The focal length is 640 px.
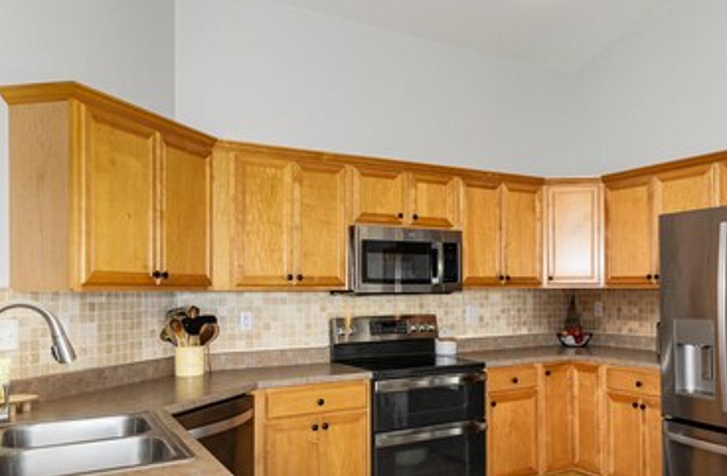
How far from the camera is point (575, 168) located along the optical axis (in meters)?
5.12

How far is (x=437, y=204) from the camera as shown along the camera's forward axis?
14.1 ft

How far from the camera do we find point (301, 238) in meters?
3.85

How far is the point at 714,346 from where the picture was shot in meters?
2.93

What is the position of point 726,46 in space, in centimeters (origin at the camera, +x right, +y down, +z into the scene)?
(236, -125, 407)

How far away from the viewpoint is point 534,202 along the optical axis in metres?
4.63

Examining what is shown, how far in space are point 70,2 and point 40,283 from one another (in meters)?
1.29

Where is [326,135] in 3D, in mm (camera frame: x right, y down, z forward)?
(-213, -644, 4289)

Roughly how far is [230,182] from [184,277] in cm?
63

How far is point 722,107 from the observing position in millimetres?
4060

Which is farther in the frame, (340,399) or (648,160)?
(648,160)

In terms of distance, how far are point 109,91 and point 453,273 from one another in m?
2.19

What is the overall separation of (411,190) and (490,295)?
1163mm

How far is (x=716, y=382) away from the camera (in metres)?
2.90

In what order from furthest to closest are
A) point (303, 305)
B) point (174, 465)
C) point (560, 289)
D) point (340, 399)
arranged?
point (560, 289), point (303, 305), point (340, 399), point (174, 465)

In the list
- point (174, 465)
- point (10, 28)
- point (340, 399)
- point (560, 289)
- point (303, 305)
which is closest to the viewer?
point (174, 465)

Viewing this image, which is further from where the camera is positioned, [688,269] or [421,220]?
[421,220]

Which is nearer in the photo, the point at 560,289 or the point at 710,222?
the point at 710,222

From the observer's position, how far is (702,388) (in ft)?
9.84

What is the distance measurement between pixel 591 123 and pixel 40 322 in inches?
157

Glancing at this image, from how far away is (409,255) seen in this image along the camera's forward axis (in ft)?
13.5

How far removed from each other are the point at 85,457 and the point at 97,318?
3.86 ft

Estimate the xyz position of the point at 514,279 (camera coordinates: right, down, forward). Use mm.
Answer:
(1086, 298, 4502)
